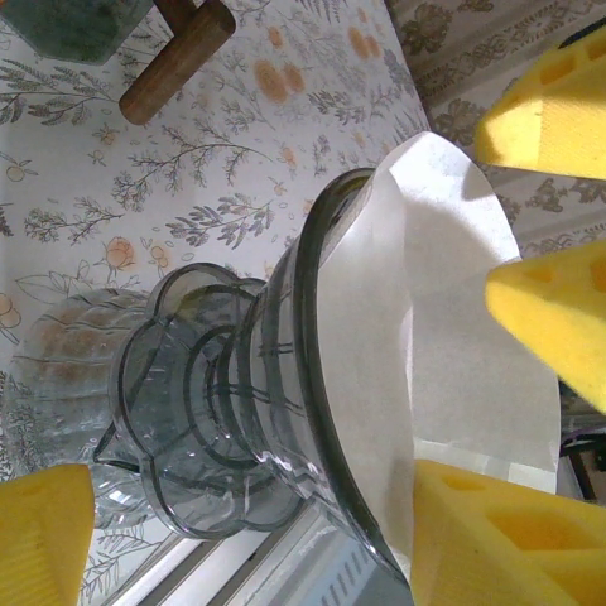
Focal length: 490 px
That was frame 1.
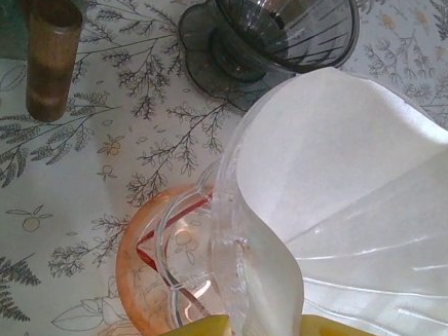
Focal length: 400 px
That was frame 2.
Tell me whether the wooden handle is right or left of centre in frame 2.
left

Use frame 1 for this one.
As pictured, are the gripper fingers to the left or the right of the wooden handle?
right

